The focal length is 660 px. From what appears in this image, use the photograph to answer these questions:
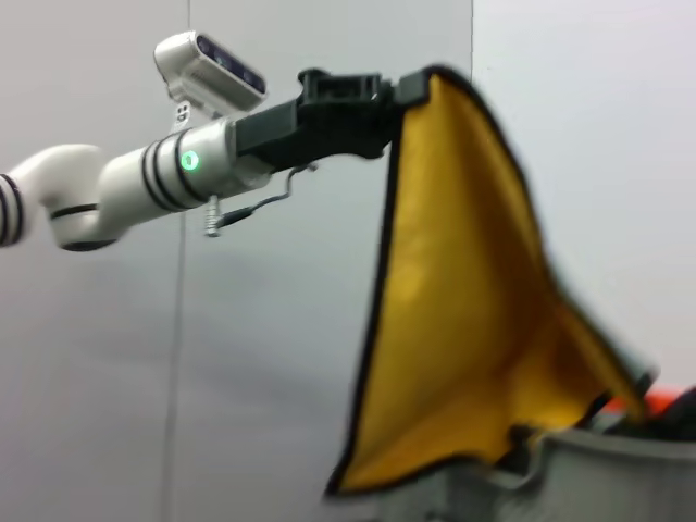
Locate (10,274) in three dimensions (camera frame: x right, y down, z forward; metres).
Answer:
(-0.366, 0.013, 0.705)

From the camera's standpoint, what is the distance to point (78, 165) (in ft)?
1.91

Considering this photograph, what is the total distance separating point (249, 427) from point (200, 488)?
3.42 inches

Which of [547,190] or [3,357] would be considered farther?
[547,190]

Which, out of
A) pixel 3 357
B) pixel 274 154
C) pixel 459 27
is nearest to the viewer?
pixel 274 154

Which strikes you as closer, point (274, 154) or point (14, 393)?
point (274, 154)

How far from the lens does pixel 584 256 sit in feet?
2.54

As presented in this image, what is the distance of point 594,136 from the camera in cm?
78.4

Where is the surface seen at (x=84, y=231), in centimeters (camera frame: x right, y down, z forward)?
(-24.1, -2.8, 58.9)

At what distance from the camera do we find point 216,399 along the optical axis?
31.14 inches

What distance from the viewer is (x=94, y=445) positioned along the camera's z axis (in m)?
0.73

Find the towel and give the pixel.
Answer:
(469, 325)

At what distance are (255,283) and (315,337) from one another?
10.7cm

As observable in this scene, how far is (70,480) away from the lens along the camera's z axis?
71.8 cm

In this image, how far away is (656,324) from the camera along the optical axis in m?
0.66

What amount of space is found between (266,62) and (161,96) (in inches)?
5.73

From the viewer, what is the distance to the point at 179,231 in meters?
0.79

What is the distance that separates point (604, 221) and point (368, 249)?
30.4 centimetres
